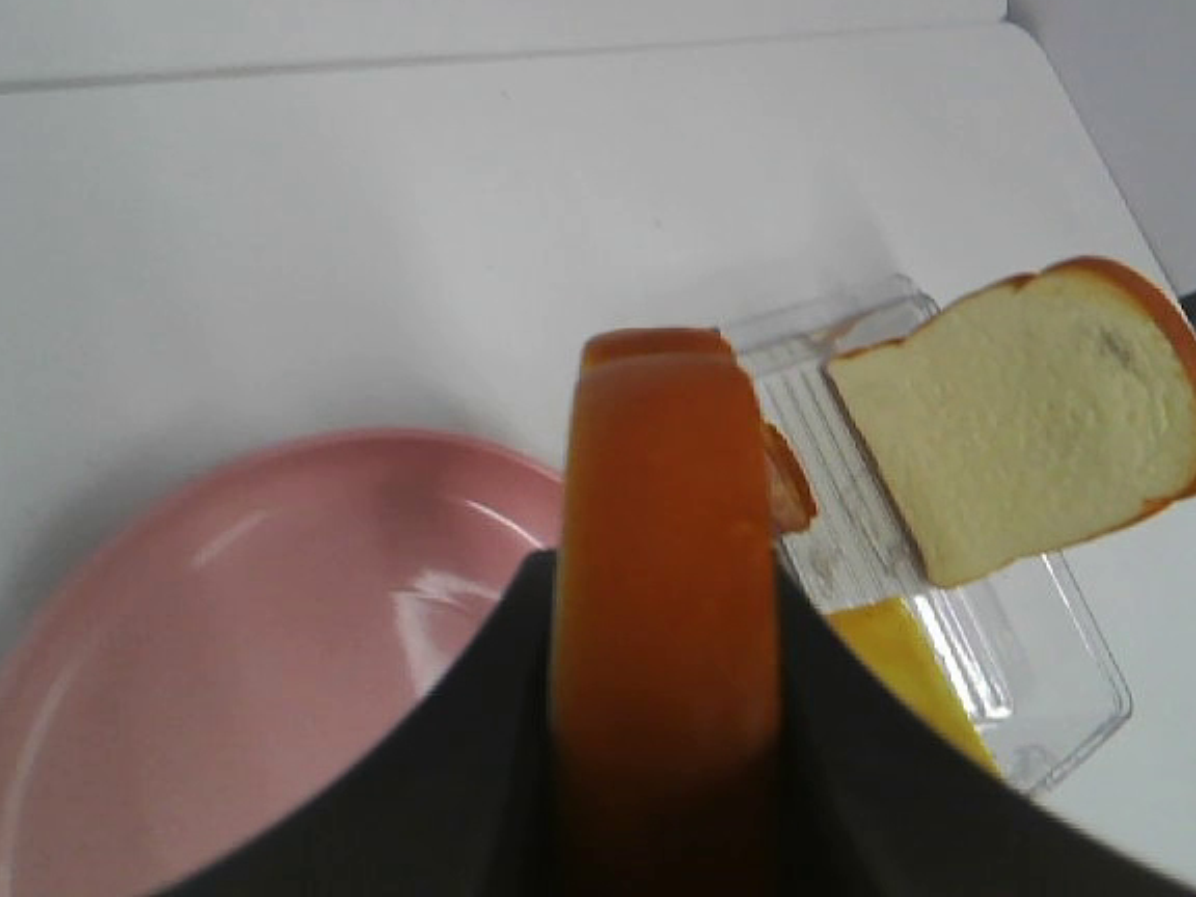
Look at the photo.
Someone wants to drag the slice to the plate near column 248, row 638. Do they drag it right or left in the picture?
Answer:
left
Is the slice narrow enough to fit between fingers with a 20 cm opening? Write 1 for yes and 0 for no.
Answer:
1
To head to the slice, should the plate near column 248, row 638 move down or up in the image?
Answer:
up
